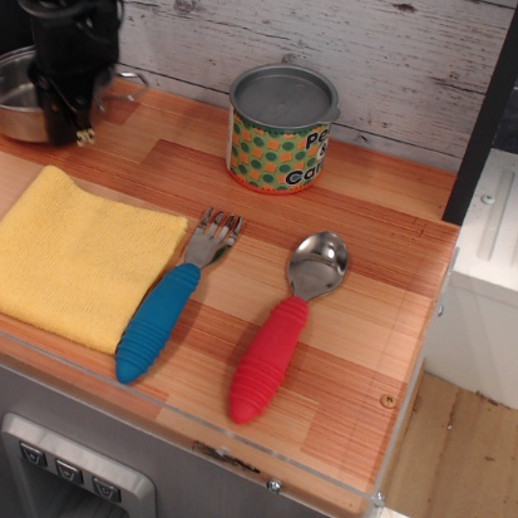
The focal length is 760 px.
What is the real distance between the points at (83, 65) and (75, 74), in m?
0.010
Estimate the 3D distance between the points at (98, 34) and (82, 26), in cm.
1.2
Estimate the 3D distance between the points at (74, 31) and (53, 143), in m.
0.085
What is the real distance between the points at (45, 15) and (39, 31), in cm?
2.4
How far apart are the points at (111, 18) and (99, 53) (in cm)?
2.5
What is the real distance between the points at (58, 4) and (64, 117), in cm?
7.6
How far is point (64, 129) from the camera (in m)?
0.504
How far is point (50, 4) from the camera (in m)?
0.435
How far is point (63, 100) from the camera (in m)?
0.475
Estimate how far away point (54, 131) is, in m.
0.492
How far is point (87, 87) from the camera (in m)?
0.457
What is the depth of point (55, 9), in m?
0.432
